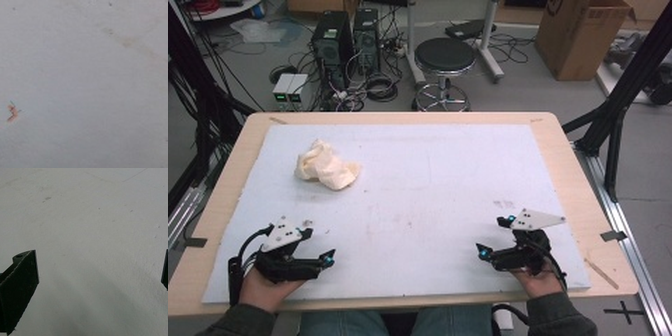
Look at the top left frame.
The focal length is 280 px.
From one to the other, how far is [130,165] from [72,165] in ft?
0.099

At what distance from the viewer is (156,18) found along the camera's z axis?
21.7cm

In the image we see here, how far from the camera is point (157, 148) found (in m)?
0.149

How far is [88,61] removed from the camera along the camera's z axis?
18.4 centimetres

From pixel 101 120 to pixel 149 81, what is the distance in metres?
0.044

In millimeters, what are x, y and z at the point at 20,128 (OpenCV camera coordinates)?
(-35, 25, 149)

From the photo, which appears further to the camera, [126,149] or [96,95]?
[96,95]

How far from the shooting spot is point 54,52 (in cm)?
18.6

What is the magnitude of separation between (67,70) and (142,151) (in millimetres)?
68

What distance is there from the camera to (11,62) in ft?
0.583

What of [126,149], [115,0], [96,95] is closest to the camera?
[126,149]

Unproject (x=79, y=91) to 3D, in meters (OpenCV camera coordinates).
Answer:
(-0.003, 0.005, 0.168)

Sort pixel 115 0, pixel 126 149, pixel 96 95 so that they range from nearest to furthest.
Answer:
pixel 126 149
pixel 96 95
pixel 115 0

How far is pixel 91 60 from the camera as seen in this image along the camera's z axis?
185 millimetres

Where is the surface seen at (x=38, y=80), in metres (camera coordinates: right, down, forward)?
(-0.029, -0.002, 0.171)

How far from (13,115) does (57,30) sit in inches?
2.99

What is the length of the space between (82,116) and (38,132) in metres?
0.027

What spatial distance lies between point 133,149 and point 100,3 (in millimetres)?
126

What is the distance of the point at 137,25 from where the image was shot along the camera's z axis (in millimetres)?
210

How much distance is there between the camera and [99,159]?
0.466 feet

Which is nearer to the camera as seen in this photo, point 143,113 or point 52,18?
point 143,113

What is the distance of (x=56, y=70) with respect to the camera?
17.7 centimetres
